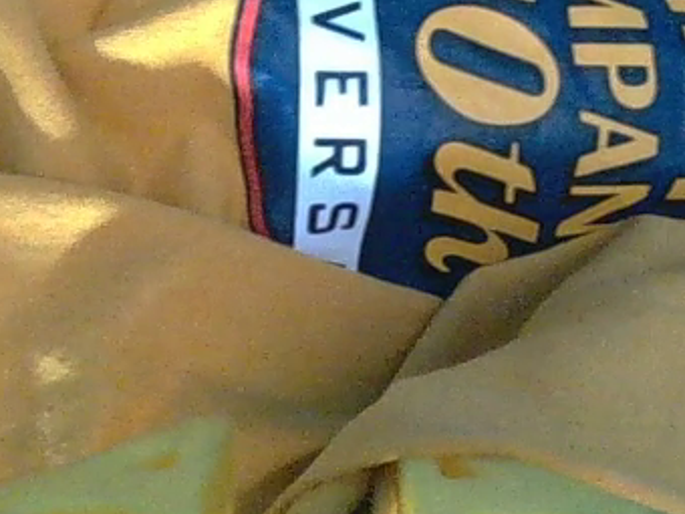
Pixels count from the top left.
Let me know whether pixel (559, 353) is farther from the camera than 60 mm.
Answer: yes
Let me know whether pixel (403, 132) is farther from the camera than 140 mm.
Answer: yes
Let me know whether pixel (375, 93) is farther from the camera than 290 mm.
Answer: no
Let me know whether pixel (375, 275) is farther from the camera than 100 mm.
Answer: yes
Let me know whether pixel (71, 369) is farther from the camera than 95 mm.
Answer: yes
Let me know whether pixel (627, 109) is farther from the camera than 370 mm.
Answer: no
